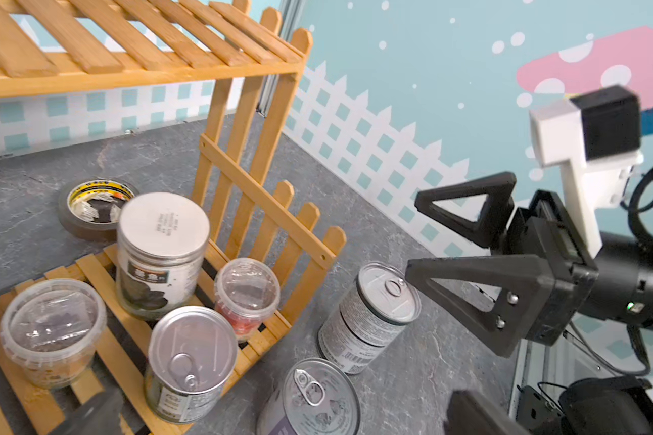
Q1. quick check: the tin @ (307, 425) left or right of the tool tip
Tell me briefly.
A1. Horizontally, the tin @ (307, 425) is offset from the gripper to the right.

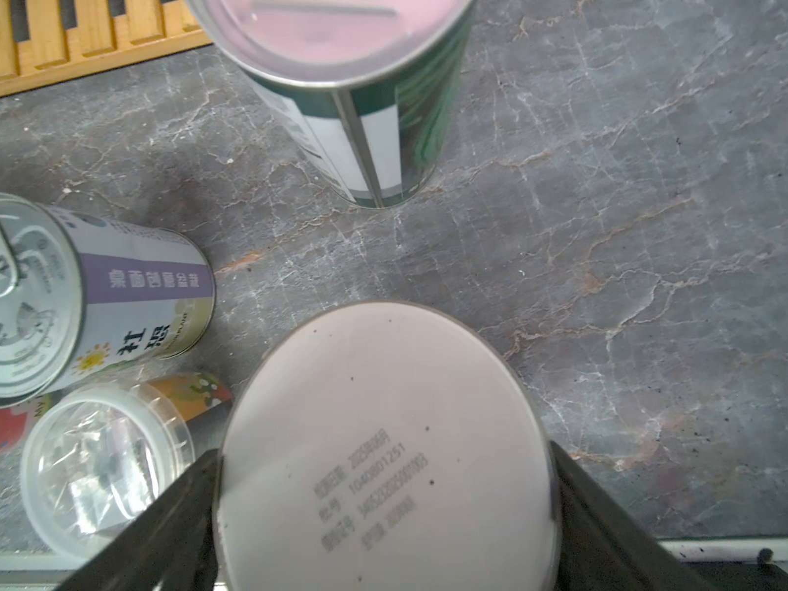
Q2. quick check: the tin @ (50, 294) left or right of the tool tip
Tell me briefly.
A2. Horizontally, the tin @ (50, 294) is offset from the gripper to the left.

